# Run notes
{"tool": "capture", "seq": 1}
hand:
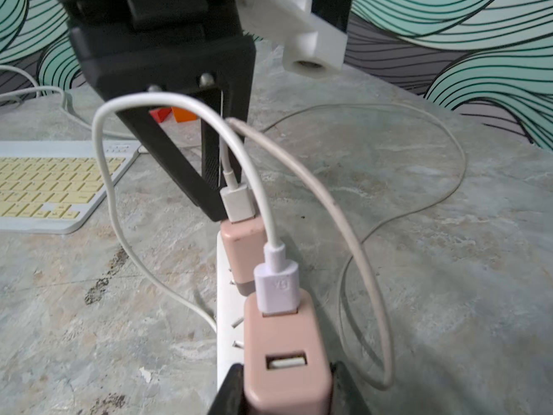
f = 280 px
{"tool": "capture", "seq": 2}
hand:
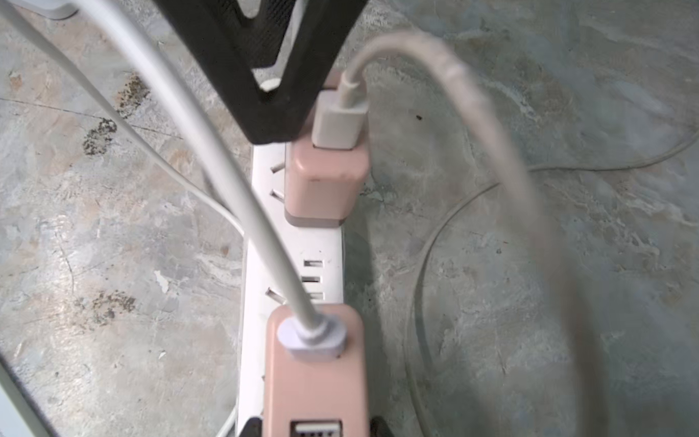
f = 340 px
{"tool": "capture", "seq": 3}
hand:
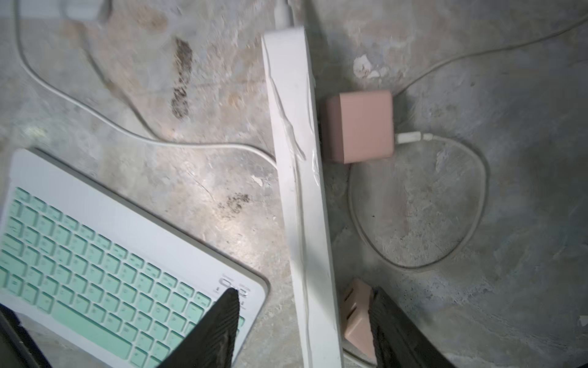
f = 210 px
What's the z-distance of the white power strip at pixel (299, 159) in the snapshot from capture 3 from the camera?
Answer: 13.0 centimetres
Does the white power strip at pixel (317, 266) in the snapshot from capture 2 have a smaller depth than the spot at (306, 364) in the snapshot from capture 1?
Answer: no
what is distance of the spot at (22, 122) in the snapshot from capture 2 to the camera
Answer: 17.1 centimetres
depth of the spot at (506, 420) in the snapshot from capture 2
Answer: 16.1 centimetres
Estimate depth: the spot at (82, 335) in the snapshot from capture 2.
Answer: 14.3 centimetres
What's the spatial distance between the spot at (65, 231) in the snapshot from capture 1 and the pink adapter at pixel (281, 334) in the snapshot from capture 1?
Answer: 27.5 centimetres
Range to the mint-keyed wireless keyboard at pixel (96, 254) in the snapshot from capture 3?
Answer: 19.3 centimetres
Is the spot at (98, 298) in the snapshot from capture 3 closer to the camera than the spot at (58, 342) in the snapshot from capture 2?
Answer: no
